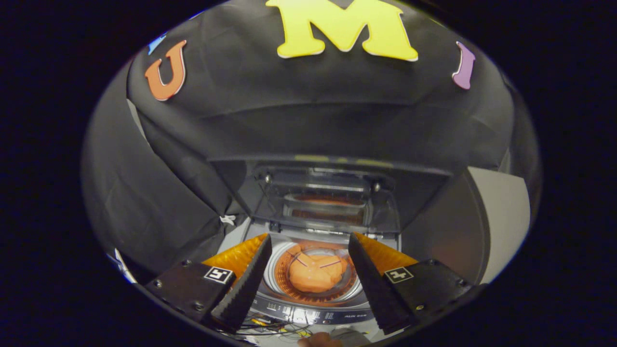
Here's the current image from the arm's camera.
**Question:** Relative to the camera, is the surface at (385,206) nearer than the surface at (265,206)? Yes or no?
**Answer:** yes

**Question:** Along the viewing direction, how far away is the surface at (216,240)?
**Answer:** 94.2 cm

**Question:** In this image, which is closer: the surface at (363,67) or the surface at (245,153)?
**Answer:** the surface at (363,67)

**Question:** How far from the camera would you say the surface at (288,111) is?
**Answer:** 44.7 cm

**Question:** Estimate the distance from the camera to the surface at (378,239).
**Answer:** 30.1 cm

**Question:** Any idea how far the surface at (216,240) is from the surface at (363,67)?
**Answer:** 143.6 cm

